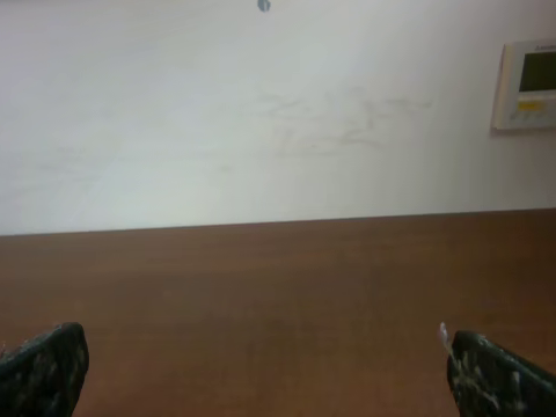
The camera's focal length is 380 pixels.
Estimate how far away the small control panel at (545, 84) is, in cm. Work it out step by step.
True span ≈ 12.4 cm
Edge pixels: (544, 41), (547, 127)
Apparent span = √((547 − 544)² + (127 − 41)²) = 86 px
Depth = focal length × true span ÷ apparent span = 380 × 12.4 ÷ 86 = 54.8 cm
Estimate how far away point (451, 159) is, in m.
0.60
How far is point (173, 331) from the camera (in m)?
0.41
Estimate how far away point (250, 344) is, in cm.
38.0
